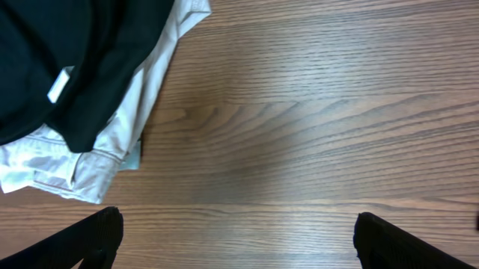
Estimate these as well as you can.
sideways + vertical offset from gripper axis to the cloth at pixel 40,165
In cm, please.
Left 20.0 cm; down 6.2 cm
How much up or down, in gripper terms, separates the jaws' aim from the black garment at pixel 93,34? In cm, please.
Up 6.1 cm
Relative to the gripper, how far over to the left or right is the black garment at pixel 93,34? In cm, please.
Left 10.4 cm
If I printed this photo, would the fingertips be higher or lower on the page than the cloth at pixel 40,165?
Lower
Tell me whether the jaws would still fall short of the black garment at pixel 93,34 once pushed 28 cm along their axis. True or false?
False
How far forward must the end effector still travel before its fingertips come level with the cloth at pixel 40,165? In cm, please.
13.3 cm
